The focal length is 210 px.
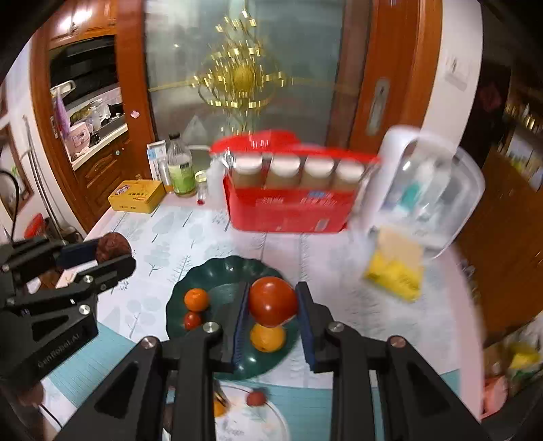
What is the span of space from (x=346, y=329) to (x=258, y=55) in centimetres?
56.4

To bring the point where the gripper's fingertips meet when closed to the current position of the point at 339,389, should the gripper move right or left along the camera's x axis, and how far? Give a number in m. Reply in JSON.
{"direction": "right", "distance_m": 0.020}

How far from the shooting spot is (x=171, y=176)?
522mm

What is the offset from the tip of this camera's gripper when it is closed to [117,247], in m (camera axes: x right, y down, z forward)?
(-0.123, -0.026, 0.001)

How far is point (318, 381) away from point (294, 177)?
369mm

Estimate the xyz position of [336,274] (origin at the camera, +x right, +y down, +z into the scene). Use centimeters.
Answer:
(13.8, 9.0, 43.0)

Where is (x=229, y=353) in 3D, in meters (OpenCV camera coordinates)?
(-0.016, 0.045, 0.068)

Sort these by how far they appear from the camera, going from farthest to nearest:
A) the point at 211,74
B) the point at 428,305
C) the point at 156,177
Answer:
the point at 156,177, the point at 211,74, the point at 428,305

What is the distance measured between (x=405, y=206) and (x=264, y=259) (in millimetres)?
361

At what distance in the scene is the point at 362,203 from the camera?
51.5 centimetres

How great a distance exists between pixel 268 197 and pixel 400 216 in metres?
0.295

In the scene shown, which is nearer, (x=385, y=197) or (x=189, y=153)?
(x=385, y=197)

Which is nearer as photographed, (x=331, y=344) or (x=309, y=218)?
(x=331, y=344)

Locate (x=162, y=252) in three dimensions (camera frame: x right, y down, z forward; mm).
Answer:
(-262, 46, 443)

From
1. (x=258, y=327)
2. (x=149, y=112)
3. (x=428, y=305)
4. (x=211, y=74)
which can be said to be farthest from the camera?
(x=149, y=112)

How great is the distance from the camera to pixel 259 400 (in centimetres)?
23.4

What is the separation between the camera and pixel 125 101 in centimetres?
43.3

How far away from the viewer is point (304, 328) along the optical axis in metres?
0.089

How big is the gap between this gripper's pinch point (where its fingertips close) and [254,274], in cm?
28.3

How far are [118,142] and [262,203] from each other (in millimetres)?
1502

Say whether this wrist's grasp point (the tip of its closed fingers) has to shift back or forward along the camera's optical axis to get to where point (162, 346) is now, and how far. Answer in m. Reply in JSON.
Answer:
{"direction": "back", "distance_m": 0.065}

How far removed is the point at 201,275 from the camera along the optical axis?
15.42 inches

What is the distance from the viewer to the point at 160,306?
1.158ft

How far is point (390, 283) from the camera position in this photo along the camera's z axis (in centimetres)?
36.9

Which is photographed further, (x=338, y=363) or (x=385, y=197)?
(x=385, y=197)

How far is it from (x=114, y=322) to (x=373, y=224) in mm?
607

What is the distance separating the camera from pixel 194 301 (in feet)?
1.082
